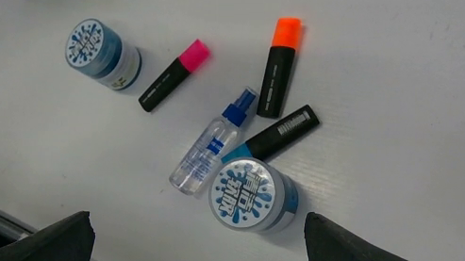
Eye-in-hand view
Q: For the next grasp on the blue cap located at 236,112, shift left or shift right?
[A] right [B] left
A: A
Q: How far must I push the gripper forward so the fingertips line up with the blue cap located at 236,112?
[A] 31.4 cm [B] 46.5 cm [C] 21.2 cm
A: C
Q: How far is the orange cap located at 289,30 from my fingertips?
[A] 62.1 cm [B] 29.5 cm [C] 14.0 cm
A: B
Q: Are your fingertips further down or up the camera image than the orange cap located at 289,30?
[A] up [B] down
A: B
